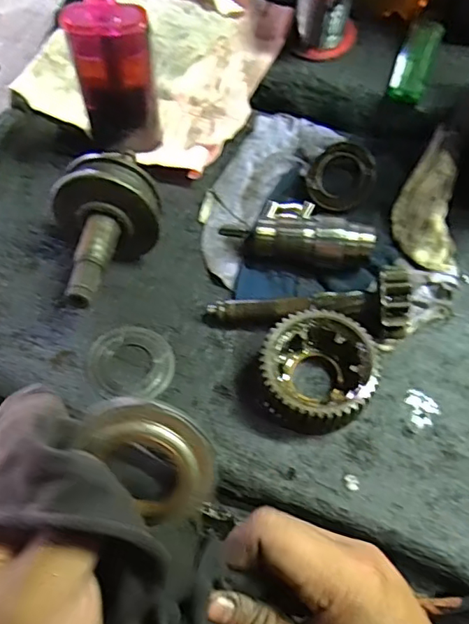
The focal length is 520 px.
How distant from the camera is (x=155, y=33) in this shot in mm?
409

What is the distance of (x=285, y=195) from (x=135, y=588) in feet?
0.859

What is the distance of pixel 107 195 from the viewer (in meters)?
0.297

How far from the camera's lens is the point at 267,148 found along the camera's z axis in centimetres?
36.8

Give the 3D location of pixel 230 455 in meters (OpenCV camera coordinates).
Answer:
(-0.002, 0.079, 0.280)

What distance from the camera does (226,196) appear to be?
359 mm

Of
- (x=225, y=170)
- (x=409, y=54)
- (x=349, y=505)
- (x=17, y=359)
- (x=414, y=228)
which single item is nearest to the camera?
(x=349, y=505)

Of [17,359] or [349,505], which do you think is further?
[17,359]

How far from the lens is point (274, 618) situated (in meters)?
0.189

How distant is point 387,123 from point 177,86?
152 mm

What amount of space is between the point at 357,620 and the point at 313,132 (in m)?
0.306

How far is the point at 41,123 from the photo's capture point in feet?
1.250

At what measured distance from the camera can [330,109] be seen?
1.361 ft

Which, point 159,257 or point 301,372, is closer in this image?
point 301,372

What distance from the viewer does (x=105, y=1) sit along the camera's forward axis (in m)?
0.290

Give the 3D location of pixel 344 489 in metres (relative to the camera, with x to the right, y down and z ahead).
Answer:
(0.058, 0.094, 0.271)

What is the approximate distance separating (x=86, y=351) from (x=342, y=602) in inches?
7.90

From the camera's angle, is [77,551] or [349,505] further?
[349,505]

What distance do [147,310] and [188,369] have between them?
4.7 cm

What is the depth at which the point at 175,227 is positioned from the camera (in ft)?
1.159

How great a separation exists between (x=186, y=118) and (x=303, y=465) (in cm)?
25.5

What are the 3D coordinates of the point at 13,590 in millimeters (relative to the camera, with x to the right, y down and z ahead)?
(-70, 89, 152)

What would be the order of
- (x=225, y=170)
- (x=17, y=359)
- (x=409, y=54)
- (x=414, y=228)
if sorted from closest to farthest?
(x=17, y=359) < (x=414, y=228) < (x=225, y=170) < (x=409, y=54)
